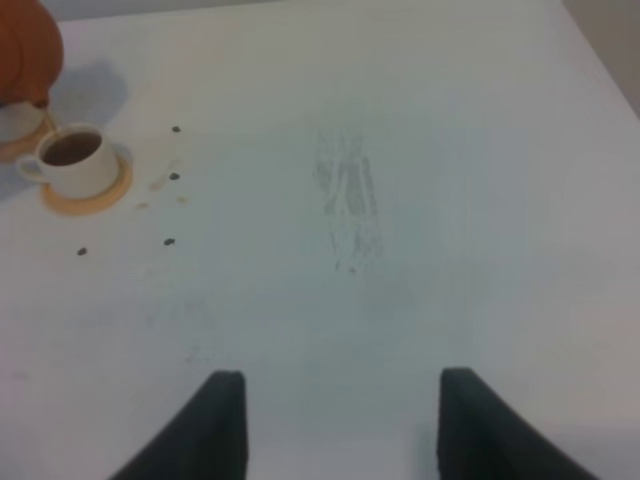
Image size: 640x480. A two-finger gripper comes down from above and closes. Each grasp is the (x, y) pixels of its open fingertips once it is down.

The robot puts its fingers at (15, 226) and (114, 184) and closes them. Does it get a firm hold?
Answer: No

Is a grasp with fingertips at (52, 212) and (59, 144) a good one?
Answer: Yes

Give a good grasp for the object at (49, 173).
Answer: [[35, 190], [129, 154]]

